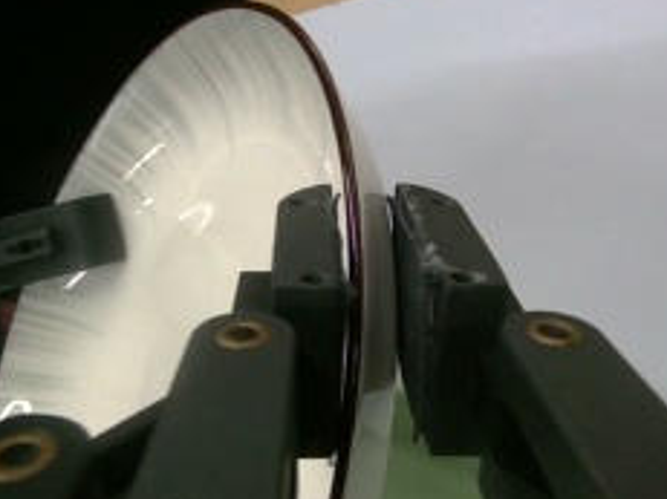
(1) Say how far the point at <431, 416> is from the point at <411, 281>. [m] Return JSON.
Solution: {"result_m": 0.020}
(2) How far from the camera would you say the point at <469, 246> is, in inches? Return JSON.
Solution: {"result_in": 3.6}
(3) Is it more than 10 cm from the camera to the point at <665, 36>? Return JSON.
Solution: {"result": true}
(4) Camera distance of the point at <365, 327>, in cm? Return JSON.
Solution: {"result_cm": 8.8}
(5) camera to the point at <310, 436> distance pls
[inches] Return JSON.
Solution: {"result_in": 3.3}
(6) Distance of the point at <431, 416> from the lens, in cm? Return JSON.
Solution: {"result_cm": 8.4}
